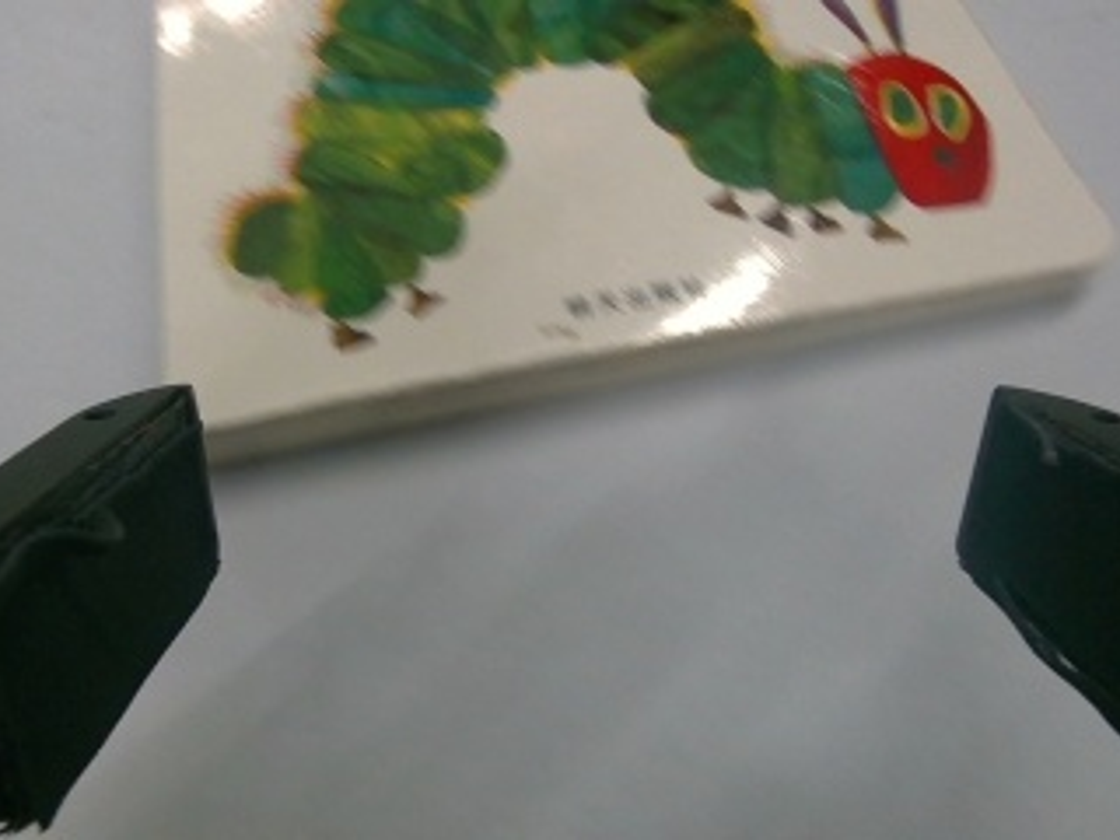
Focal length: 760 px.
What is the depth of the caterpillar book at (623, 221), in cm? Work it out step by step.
Physical span ~ 18.1 cm
Edges: (164, 233), (1098, 209)
Span in pixels = sqrt((1098 - 164)**2 + (233 - 209)**2) = 934 px
Depth = focal length * physical span / span in pixels = 760 * 18.1 / 934 = 14.7 cm
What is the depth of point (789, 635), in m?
0.128
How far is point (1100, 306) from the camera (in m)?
0.154
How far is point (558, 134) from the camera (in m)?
0.152
